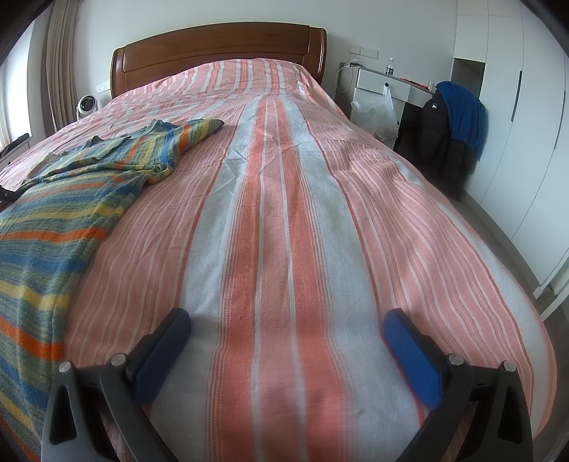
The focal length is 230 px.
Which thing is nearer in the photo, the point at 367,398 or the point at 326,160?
the point at 367,398

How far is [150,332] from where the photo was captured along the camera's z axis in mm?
85

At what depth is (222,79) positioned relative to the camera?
1157 mm

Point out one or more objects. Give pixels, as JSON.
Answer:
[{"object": "sweater", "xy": [62, 198]}]

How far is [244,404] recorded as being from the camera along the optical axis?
0.065 m

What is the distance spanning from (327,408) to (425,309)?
0.069 meters

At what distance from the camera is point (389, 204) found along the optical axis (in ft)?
0.553

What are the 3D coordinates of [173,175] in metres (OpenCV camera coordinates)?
(-0.110, -0.057, 0.203)

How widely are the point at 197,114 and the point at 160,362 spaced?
520 millimetres

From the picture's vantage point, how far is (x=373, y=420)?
0.189 ft

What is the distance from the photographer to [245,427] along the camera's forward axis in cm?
5.8

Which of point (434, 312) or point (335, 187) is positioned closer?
point (434, 312)

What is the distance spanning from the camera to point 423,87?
4.381 feet

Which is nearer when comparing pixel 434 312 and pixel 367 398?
pixel 367 398

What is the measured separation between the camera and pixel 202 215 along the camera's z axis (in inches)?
6.05

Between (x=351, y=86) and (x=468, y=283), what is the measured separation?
1.744m

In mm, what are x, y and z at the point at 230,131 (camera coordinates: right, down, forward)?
(-79, -149, 308)
